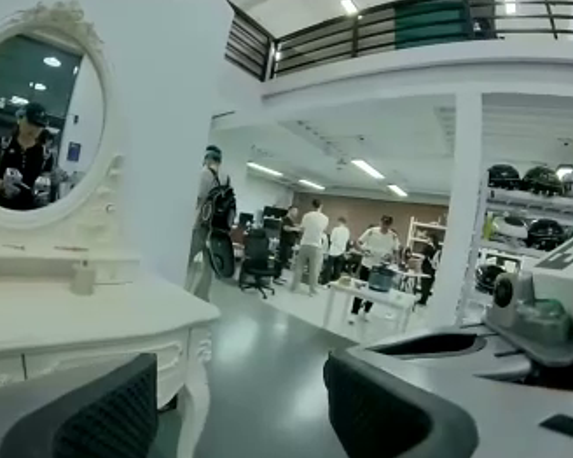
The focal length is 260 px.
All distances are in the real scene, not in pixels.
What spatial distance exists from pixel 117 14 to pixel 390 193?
5606 mm

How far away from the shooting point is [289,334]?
2497mm

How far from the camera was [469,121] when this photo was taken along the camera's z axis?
194.4 centimetres

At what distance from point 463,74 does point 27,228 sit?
3.020m

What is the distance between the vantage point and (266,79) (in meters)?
3.368

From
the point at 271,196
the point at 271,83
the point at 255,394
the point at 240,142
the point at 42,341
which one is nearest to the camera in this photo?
the point at 42,341

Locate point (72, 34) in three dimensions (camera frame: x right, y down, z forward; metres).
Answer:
(-0.627, -0.605, 0.532)

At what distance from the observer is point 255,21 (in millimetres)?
3011

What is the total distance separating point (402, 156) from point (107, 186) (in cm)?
475.7

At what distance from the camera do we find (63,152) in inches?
24.78

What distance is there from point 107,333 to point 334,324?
3.082m

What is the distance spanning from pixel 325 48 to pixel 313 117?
913 mm

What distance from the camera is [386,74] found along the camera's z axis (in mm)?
2426

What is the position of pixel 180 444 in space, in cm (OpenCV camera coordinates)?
(-33.5, 74.4, 70.6)

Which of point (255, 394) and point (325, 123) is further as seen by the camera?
point (325, 123)

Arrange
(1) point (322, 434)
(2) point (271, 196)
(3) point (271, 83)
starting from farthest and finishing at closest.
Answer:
(2) point (271, 196) → (3) point (271, 83) → (1) point (322, 434)

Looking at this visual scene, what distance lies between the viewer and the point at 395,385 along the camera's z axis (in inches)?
2.53

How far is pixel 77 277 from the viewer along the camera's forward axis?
550 mm

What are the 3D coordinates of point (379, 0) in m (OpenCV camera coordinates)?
(1.237, -2.766, 2.615)

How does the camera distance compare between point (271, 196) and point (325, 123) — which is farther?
point (271, 196)

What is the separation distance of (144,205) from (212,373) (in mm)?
1221

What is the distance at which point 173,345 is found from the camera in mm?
580

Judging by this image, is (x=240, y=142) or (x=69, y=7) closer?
(x=69, y=7)
